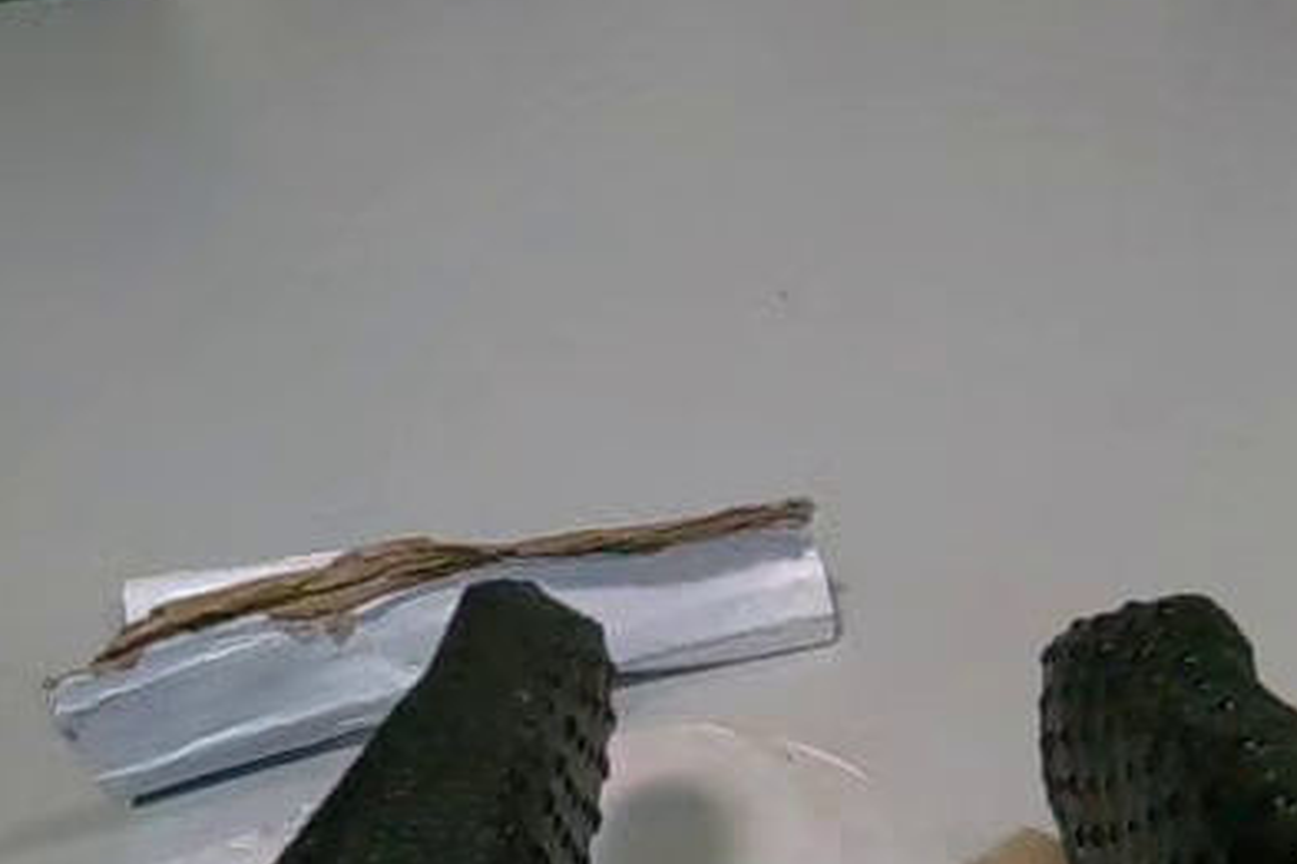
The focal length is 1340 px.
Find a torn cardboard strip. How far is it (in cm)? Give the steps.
Position in the image: (239, 670)
Endpoints: (53, 708), (812, 538)
Span in the image = sqrt((812 - 53)^2 + (708 - 538)^2) = 778 px
Real span: about 9.8 cm
Distance from the camera = focal length * real span / span in the image = 1340 * 9.8 / 778 = 16.9 cm
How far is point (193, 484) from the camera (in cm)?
22.4
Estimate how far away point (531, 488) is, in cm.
21.0
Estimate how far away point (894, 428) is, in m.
0.21
